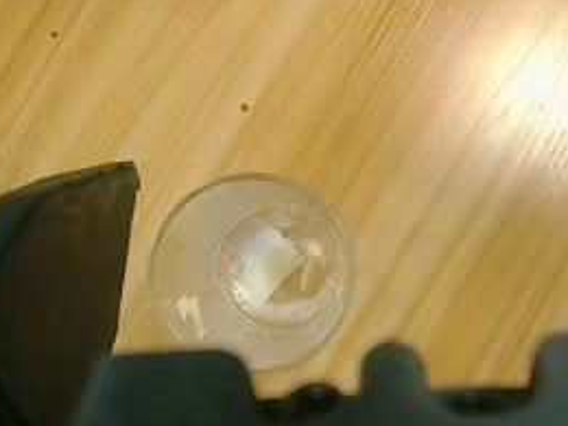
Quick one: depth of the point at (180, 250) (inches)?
About 12.5 inches

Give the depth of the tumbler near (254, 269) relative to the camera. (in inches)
About 12.4 inches

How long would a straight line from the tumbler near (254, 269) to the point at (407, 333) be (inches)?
About 3.1 inches

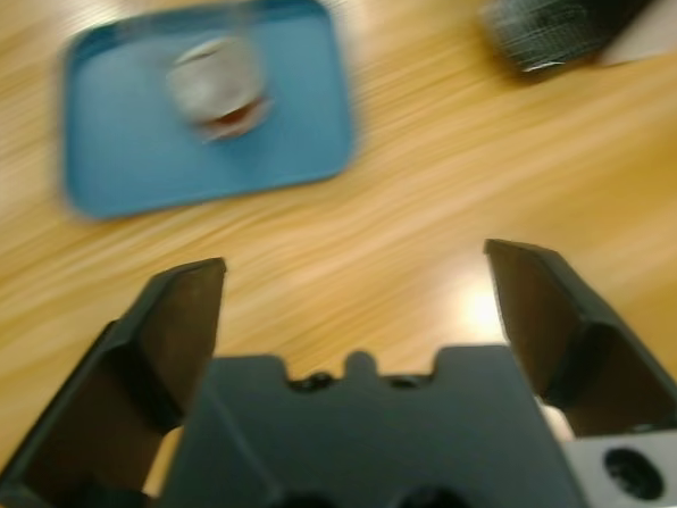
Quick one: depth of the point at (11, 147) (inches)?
About 11.7 inches

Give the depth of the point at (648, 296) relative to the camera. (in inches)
About 10.2 inches

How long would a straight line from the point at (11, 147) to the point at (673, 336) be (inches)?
About 22.5 inches

